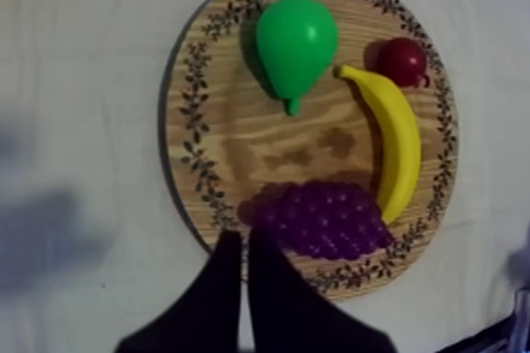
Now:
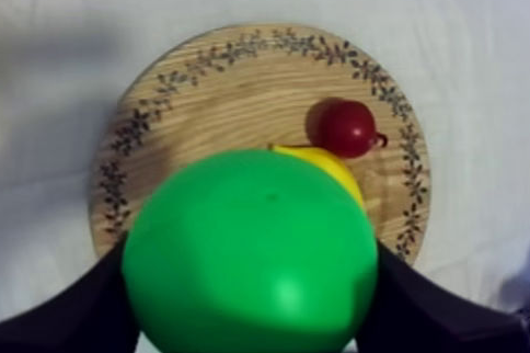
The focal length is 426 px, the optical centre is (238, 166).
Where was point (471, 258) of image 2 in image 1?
[486, 220]
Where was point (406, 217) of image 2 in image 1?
[440, 161]
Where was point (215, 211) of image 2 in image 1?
moved
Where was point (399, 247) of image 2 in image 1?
[435, 188]
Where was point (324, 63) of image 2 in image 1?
[380, 10]
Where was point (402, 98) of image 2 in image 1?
[436, 54]
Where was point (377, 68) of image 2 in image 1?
[418, 26]
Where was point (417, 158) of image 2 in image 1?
[448, 108]
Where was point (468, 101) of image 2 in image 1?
[480, 78]
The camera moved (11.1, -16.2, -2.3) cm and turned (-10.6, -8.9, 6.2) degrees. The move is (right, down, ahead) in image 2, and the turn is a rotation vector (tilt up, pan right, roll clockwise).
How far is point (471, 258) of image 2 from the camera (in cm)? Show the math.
Same point in image 1: (486, 220)
Lens distortion: too large to triangulate
Estimated depth ≈ 44.3 cm
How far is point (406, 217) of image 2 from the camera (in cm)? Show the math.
Same point in image 1: (440, 161)
Lens distortion: too large to triangulate
Estimated depth ≈ 40.8 cm
